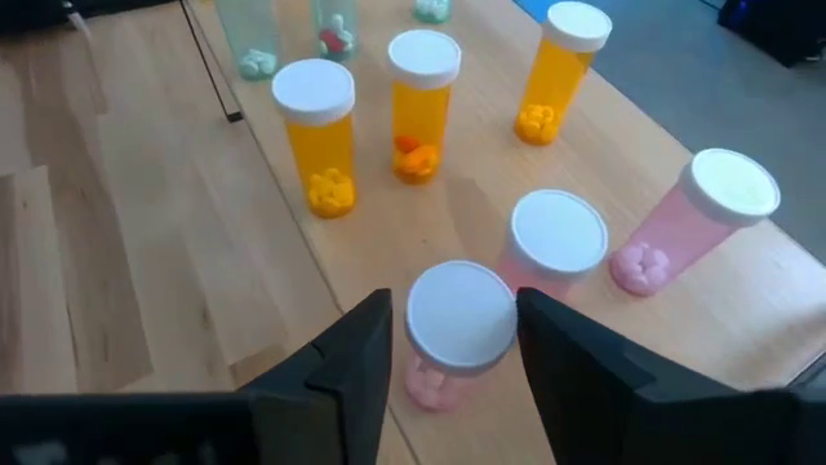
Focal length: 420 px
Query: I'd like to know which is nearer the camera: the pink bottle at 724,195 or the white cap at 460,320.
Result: white cap
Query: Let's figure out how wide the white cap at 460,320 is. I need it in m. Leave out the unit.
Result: 0.03
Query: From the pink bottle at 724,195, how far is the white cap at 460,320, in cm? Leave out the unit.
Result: 10
